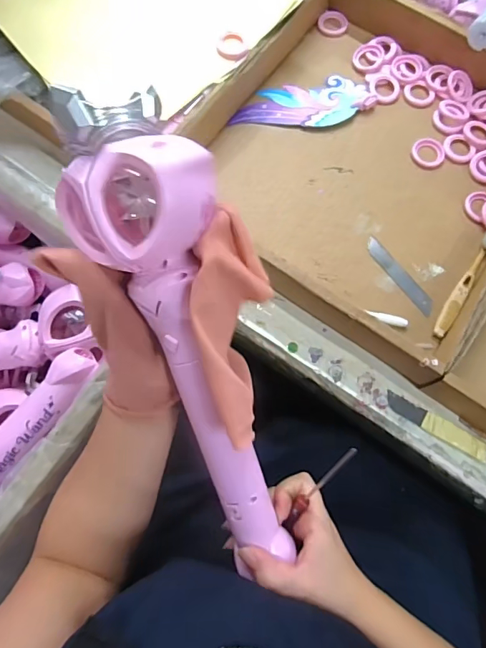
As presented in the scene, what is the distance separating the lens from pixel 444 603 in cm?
47.7

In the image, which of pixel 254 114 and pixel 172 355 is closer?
pixel 172 355

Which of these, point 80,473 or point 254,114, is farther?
point 254,114

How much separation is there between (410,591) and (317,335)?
28.9 centimetres

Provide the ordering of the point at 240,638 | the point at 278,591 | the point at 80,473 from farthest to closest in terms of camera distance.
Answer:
the point at 80,473 > the point at 278,591 > the point at 240,638

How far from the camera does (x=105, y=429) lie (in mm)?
362

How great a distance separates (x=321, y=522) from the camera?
35.2 centimetres

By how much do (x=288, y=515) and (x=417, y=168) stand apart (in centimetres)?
40.4

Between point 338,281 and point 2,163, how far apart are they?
37.3cm

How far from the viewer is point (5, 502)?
1.296ft

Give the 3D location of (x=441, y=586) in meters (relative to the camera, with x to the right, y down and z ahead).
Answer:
(0.213, 0.282, 0.483)

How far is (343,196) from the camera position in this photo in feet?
1.67

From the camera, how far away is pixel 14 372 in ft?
1.71

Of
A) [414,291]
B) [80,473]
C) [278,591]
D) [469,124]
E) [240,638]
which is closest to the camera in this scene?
[240,638]

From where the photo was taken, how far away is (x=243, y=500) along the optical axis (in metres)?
0.33

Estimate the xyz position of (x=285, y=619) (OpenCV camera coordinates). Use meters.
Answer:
(0.028, 0.193, 0.296)

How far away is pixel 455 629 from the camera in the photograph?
18.76 inches

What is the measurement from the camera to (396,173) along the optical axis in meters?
0.52

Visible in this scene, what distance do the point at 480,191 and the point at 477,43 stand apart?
0.16 meters

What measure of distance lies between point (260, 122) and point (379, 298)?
24.7 centimetres

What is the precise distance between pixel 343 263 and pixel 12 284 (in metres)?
0.36

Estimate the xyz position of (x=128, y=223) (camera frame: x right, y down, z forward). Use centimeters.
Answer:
(-6.7, -5.8, 26.7)

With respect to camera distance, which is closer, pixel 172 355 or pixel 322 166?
pixel 172 355
